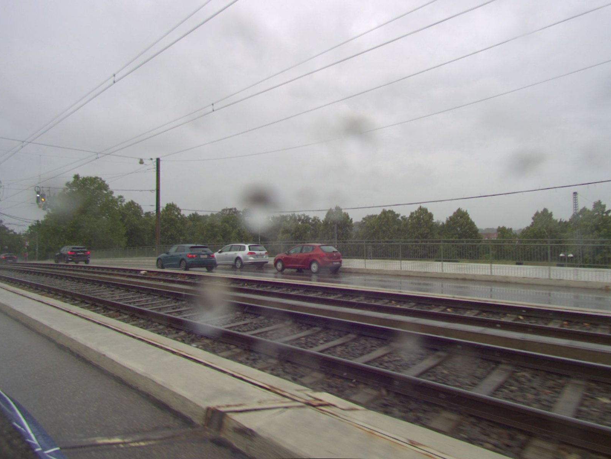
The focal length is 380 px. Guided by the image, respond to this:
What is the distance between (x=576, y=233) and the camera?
6824 centimetres

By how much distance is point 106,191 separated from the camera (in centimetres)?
7103

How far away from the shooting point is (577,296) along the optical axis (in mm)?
12693

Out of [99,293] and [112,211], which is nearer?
[99,293]

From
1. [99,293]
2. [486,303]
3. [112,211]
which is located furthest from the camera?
[112,211]

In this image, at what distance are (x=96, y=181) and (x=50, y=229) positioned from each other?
10.5 m

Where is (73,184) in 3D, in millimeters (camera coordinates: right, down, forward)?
(-40227, -7659, 68215)

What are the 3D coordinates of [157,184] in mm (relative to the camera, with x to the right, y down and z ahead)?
(-17155, -5047, 45239)

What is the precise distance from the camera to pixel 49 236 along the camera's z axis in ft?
214

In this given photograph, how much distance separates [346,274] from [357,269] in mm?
675

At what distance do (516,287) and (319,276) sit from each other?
843 cm

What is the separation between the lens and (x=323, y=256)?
18.3m

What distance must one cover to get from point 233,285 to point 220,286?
1.36ft

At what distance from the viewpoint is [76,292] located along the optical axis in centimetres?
1116

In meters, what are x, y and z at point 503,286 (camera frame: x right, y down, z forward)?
(7.57, 2.12, 14.27)

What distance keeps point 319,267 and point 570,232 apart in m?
71.8

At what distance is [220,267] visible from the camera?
19519 mm

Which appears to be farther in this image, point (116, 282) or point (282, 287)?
point (116, 282)

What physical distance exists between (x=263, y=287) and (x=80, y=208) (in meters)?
67.7

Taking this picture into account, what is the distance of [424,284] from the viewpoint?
1648 centimetres

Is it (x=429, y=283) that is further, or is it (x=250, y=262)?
(x=250, y=262)

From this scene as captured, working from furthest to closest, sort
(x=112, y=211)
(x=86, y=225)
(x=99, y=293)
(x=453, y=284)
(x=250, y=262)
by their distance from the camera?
1. (x=112, y=211)
2. (x=86, y=225)
3. (x=250, y=262)
4. (x=453, y=284)
5. (x=99, y=293)

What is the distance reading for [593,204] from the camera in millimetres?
68328
